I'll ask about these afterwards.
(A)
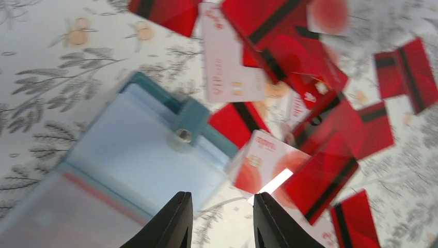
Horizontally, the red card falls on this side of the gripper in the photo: right
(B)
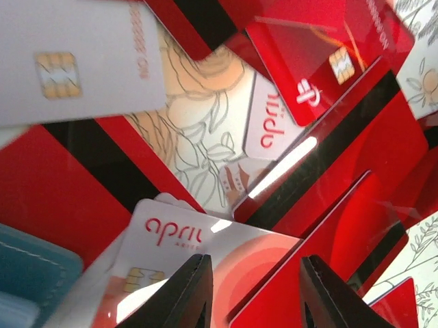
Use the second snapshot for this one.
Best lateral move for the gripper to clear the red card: right.
